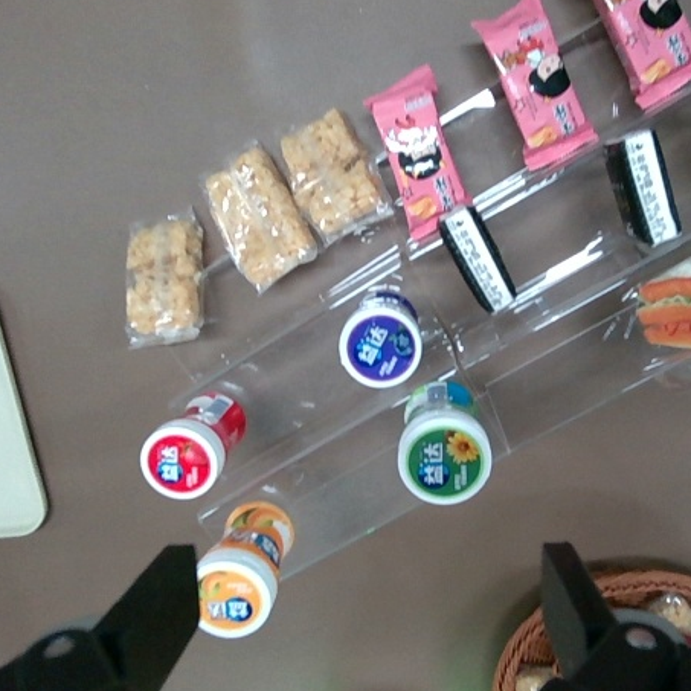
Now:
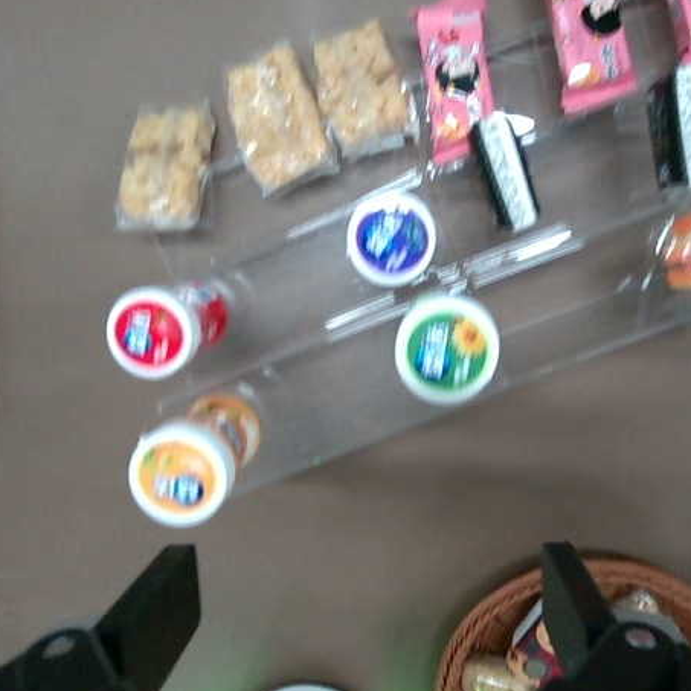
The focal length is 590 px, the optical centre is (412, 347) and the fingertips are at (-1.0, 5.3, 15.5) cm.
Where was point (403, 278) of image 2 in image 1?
[398, 380]
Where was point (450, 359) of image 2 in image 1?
[448, 469]
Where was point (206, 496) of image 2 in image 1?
[256, 611]
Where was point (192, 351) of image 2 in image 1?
[220, 467]
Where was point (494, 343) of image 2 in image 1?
[486, 448]
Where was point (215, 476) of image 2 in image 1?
[260, 593]
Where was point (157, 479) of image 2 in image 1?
[210, 604]
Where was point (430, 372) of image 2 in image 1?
[433, 481]
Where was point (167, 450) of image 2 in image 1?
[213, 579]
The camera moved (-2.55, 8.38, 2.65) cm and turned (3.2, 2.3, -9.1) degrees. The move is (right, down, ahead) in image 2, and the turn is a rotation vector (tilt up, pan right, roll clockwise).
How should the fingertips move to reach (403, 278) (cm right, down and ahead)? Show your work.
Same point in image 1: (398, 380)
Lens distortion: small
Without the rotation = (398, 380) rotated by (-3.2, -2.3, 9.1) degrees = (367, 409)
Parallax in y = 409 - 278 = 131 px
Pixels from centre = 409 - 347 = 62 px
Depth = (focal length * move down - pixels from centre * move ahead) / parallax = (590 * 8.38 - 62 * 2.65) / 131 = (4944.2 - 164.3) / 131 = 4779.9 / 131 = 36.5 cm
Right of the camera = (x - centre x) * depth / focal length = (403 - 412) * 36.5 / 590 = -0.6 cm
Down from the camera = (y - centre y) * depth / focal length = (278 - 347) * 36.5 / 590 = -4.3 cm
From the fingertips = (right, down, depth) - fingertips = (-0.6, -4.3, 36.5) - (-1.0, 5.3, 15.5) = (0.4, -9.6, 21.0) cm
Would closing now pinch that exact spot? no
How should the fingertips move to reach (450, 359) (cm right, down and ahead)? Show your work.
Same point in image 1: (448, 469)
Lens distortion: small
Without the rotation = (448, 469) rotated by (-3.2, -2.3, 9.1) degrees = (402, 506)
Parallax in y = 506 - 359 = 147 px
Pixels from centre = 506 - 347 = 159 px
Depth = (focal length * move down - pixels from centre * move ahead) / parallax = (590 * 8.38 - 159 * 2.65) / 147 = (4944.2 - 421.35) / 147 = 4522.85 / 147 = 30.8 cm
Right of the camera = (x - centre x) * depth / focal length = (450 - 412) * 30.8 / 590 = 2.0 cm
Down from the camera = (y - centre y) * depth / focal length = (359 - 347) * 30.8 / 590 = 0.6 cm
From the fingertips = (right, down, depth) - fingertips = (2.0, 0.6, 30.8) - (-1.0, 5.3, 15.5) = (3.0, -4.7, 15.3) cm
Would closing now pinch that exact spot? no
